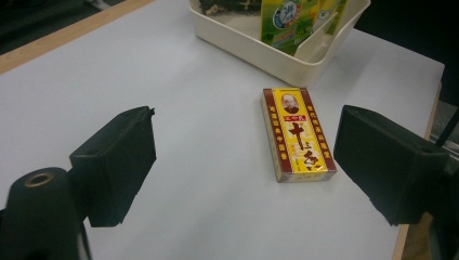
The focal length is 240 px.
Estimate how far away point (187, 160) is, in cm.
26.2
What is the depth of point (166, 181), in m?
0.246
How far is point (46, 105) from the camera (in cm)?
29.4
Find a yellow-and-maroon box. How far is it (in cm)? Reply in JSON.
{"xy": [300, 150], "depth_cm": 25.3}
